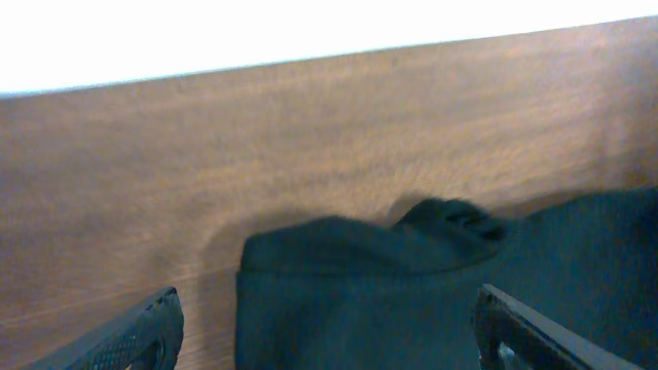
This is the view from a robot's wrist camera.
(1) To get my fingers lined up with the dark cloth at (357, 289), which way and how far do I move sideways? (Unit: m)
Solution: Right 0.016 m.
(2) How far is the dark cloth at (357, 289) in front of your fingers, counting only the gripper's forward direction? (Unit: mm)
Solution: 73 mm.
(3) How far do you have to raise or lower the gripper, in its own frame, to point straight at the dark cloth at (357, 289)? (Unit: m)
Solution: Down 0.064 m.
